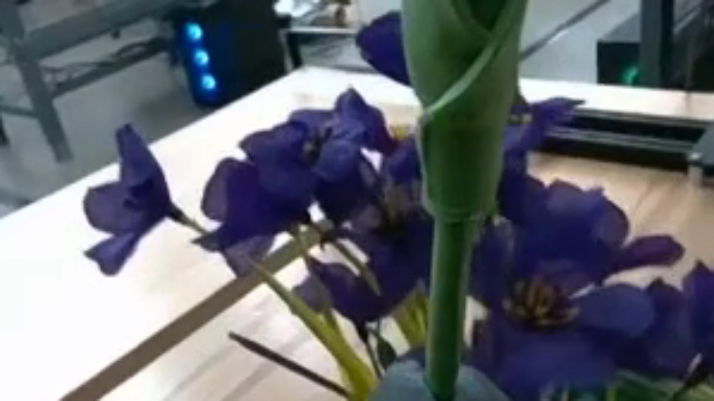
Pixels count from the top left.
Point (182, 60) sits 147 in from the camera.
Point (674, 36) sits 76 in from the camera.
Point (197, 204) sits 17 in from the camera.
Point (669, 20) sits 68 in from the camera.
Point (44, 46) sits 132 in from the camera.
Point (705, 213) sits 24 in from the camera.
